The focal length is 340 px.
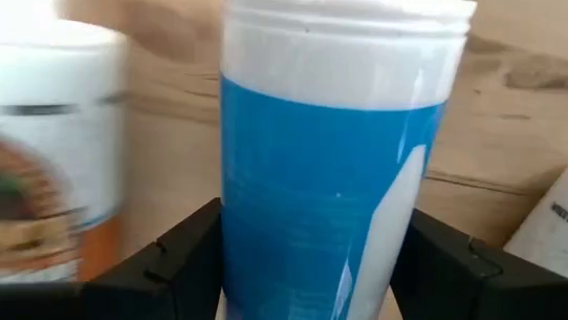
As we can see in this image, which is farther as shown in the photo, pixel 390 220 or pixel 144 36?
pixel 144 36

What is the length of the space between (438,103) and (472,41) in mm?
68

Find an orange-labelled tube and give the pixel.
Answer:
(17, 162)

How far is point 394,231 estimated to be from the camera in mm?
76

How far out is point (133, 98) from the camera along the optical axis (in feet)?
0.41

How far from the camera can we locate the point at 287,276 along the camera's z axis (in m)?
0.08

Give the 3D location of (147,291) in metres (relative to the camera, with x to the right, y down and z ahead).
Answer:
(-0.021, 0.020, 0.051)

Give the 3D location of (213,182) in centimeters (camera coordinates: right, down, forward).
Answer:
(-2.9, 0.9, 14.1)

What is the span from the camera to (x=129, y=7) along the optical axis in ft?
0.37

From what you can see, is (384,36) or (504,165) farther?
(504,165)

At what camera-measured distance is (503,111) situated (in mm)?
126

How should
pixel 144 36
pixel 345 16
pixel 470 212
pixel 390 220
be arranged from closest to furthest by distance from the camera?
pixel 345 16 < pixel 390 220 < pixel 144 36 < pixel 470 212

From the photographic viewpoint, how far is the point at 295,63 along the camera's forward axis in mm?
57

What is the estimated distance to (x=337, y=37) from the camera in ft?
0.18

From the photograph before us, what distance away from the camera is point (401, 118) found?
0.202ft

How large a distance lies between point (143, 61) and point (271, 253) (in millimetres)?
87

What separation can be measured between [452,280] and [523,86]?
90 mm

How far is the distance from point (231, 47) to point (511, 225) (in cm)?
14.3
